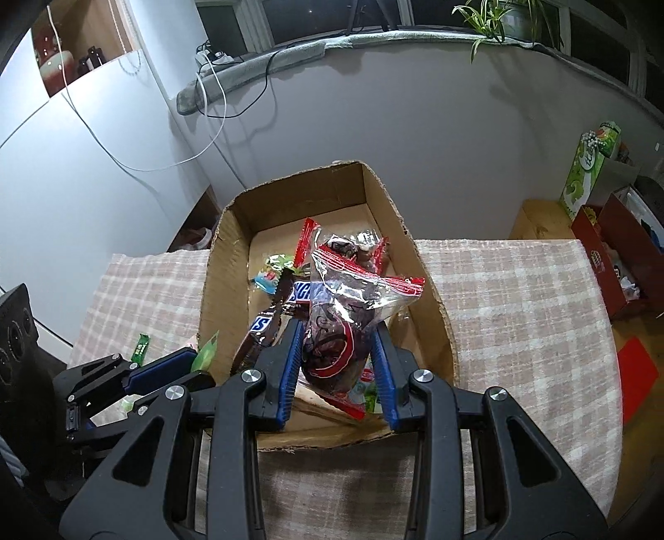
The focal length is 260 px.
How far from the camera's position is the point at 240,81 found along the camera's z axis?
0.445 m

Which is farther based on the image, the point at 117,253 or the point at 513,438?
the point at 117,253

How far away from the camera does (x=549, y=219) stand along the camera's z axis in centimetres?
50.6

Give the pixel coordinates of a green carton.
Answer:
(589, 166)

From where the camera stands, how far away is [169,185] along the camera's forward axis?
1.809 feet

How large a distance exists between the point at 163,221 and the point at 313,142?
1.405 feet

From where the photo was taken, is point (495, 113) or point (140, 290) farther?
point (495, 113)

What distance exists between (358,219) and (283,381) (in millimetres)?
231

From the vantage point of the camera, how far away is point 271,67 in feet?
1.374

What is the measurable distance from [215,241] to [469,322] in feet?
0.803

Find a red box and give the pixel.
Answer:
(618, 258)

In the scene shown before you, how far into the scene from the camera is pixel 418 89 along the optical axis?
16.52 inches

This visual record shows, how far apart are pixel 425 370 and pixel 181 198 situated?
0.724 metres

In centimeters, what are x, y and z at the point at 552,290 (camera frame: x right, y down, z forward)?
(21.6, 2.8, 18.3)

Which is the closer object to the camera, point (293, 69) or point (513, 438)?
point (513, 438)

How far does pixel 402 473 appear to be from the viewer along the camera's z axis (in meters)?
0.133

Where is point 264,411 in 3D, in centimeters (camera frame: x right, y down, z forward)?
(-2.1, 4.6, 6.7)

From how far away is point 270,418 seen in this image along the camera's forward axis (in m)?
0.065

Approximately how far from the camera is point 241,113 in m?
0.497
